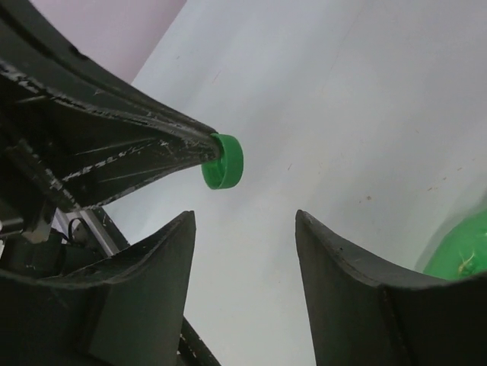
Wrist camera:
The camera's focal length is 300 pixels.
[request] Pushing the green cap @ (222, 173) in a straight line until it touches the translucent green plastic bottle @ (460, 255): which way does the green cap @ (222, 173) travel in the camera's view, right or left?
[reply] Right.
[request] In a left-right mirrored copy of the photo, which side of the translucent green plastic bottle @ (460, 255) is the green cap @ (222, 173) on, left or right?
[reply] Right.
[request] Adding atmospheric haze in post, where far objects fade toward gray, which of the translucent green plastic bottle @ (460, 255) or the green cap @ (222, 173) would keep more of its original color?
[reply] The green cap.
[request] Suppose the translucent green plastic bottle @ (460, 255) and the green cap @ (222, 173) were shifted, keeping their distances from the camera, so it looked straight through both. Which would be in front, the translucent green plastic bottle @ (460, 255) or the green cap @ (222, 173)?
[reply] The green cap.
